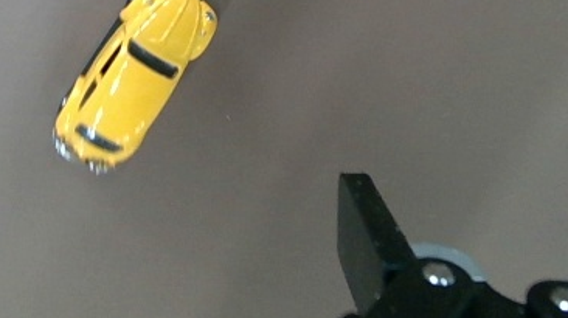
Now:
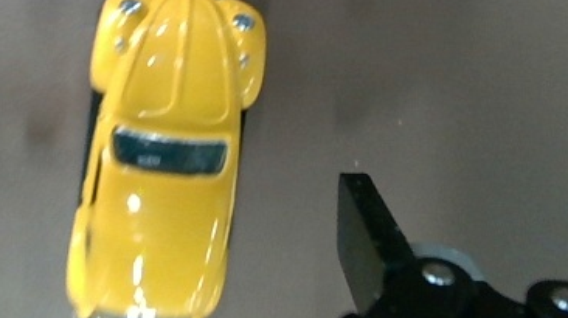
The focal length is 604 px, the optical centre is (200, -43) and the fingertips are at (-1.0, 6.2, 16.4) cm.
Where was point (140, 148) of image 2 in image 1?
[140, 51]
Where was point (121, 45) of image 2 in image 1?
[149, 1]
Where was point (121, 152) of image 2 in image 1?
[131, 49]
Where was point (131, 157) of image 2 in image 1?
[134, 53]
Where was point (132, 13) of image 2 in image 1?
out of view
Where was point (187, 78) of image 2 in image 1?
[173, 31]
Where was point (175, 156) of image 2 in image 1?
[155, 62]
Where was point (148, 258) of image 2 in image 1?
[112, 107]
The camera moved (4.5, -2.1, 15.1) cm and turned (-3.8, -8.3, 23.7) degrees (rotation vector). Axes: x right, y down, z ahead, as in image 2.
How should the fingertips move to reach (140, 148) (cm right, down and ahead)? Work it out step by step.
Match in image 1: (140, 51)
Lens distortion: small
With the camera's turn undone = (140, 51) rotated by (3.8, 8.3, -23.7) degrees = (260, 10)
Disparity in y = 10 - 148 = -138 px
Pixels from centre = 10 - (-43) = 53 px
Depth = (focal length × move down - pixels from centre × move ahead) / disparity = (604 × (-2.1) - 53 × 15.1) / (-138) = (-1268.4 - 800.3) / (-138) = -2068.7 / (-138) = 15.0 cm
Right of the camera = (x - centre x) × depth / focal length = (140 - 200) × 15.0 / 604 = -1.5 cm
Down from the camera = (y - centre y) × depth / focal length = (148 - (-43)) × 15.0 / 604 = 4.7 cm
Offset = (right, down, depth) - fingertips = (-1.5, 4.7, 15.0) - (-1.0, 6.2, 16.4) = (-0.5, -1.5, -1.4) cm
Is that point where the fingertips would close? maybe
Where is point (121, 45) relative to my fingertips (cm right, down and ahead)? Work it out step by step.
Match in image 1: (149, 1)
Lens distortion: small
With the camera's turn undone = (149, 1) rotated by (3.8, 8.3, -23.7) degrees = (248, -39)
Disparity in x = 248 - 121 = 127 px
Pixels from centre = 248 - 200 = 48 px
Depth = (focal length × move right - pixels from centre × move ahead) / disparity = (604 × 4.5 - 48 × 15.1) / 127 = (2718 - 724.8) / 127 = 1993.2 / 127 = 15.7 cm
Right of the camera = (x - centre x) × depth / focal length = (121 - 200) × 15.7 / 604 = -2.1 cm
Down from the camera = (y - centre y) × depth / focal length = (45 - (-43)) × 15.7 / 604 = 2.3 cm
Offset = (right, down, depth) - fingertips = (-2.1, 2.3, 15.7) - (-1.0, 6.2, 16.4) = (-1.1, -3.9, -0.7) cm
Is that point where the fingertips would close? no
